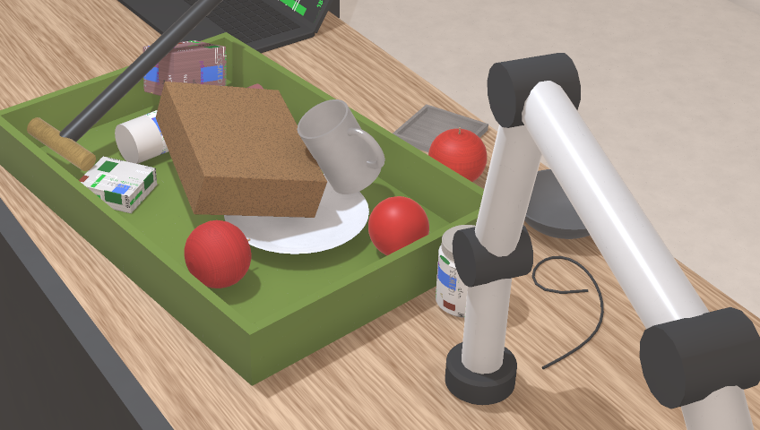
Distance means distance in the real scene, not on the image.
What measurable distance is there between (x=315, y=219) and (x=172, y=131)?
0.221m

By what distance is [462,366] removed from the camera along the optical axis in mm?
1396

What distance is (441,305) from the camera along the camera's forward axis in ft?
4.992

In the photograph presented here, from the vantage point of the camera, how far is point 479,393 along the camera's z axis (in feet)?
4.535

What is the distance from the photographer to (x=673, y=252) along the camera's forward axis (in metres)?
3.122

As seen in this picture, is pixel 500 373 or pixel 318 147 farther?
pixel 318 147

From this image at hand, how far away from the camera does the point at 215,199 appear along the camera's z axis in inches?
61.90

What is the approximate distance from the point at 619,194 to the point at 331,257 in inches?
25.60

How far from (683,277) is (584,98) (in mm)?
2843

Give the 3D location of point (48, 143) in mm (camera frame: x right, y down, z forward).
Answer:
(-449, -97, 1714)

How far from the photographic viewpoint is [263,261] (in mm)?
1596

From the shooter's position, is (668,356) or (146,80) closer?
(668,356)

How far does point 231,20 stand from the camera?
212.4cm

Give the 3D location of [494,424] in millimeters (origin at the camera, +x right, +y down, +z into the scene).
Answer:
(124, 227, 1373)

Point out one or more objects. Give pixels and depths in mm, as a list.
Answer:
- mug (341, 146): 1620 mm

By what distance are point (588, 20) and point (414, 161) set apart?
262.8 cm

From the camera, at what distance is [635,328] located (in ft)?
4.963

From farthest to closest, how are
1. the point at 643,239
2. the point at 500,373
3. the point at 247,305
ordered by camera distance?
1. the point at 247,305
2. the point at 500,373
3. the point at 643,239
